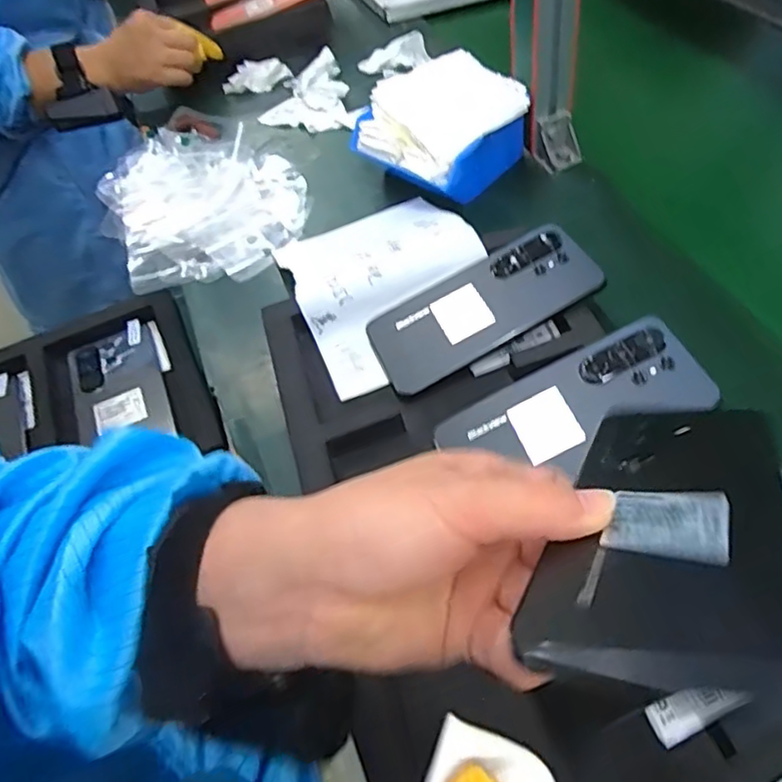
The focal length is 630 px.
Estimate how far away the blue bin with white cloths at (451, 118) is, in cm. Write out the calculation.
Opposite edges: (376, 84), (518, 161)
Physical size across the line of sight ~ 15.3 cm
Apparent size = sqrt((518 - 376)**2 + (161 - 84)**2) = 162 px
Depth = focal length * physical size / apparent size = 630 * 15.3 / 162 = 59.5 cm
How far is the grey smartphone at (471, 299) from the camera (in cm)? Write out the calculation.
Opposite edges: (382, 368), (585, 253)
Physical size across the line of sight ~ 17.1 cm
Apparent size = sqrt((585 - 382)**2 + (368 - 253)**2) = 233 px
Depth = focal length * physical size / apparent size = 630 * 17.1 / 233 = 46.2 cm
